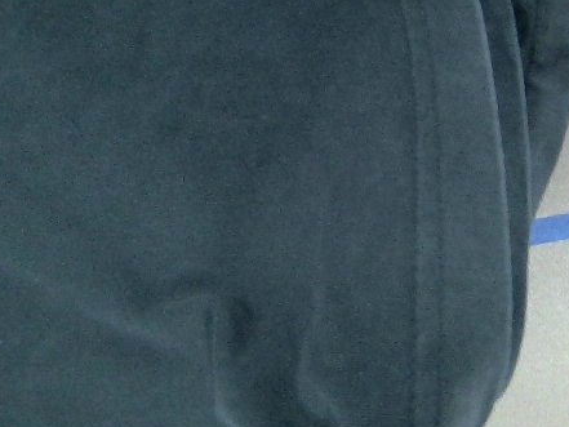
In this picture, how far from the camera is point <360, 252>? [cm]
16.8 cm

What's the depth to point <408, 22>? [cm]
15.8 cm

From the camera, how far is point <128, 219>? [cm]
20.5 cm

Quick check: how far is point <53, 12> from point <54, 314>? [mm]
105 mm

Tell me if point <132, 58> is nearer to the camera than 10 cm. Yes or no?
no

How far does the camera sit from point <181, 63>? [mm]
188 mm

